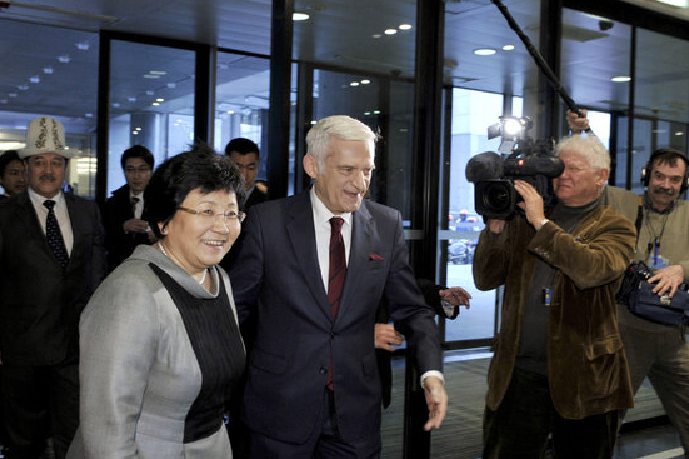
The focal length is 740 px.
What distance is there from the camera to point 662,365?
3.47 meters

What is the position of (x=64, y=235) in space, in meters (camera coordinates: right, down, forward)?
(-1.30, 0.03, 3.55)

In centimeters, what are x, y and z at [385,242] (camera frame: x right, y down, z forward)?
(13, 4, 238)

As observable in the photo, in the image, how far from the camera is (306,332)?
2182 mm

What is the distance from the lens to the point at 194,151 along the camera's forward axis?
5.75 feet

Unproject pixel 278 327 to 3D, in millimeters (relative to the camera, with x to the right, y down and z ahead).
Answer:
(-196, 291, 2206)

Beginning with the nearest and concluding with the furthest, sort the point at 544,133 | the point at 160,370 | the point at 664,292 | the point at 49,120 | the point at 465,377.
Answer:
the point at 160,370 < the point at 664,292 < the point at 49,120 < the point at 544,133 < the point at 465,377

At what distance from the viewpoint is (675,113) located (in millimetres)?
5267

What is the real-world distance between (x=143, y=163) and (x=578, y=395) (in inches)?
135

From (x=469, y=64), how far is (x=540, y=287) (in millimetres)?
2102

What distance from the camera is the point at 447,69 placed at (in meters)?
4.09

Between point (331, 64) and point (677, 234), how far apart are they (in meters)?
1.87

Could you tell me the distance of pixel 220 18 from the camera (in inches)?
249

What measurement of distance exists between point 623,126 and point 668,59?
755 millimetres

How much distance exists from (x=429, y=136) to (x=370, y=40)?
58cm

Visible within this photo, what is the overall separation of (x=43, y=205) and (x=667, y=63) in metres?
4.19

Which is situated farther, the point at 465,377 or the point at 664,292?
the point at 465,377

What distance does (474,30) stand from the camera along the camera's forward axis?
4.43m

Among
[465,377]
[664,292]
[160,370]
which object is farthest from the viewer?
[465,377]

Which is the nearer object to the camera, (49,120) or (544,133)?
(49,120)

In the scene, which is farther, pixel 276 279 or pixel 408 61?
pixel 408 61

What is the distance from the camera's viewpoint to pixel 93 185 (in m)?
14.5

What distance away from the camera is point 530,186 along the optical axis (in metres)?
2.53
